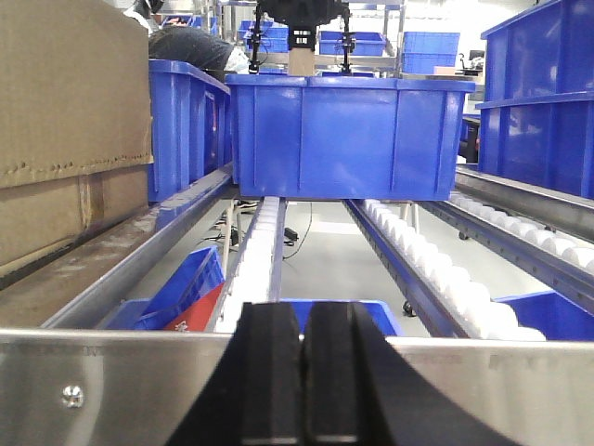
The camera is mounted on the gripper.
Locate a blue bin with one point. (343, 135)
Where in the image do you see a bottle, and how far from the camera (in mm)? not visible
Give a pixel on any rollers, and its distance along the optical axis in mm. (436, 269), 379 millimetres
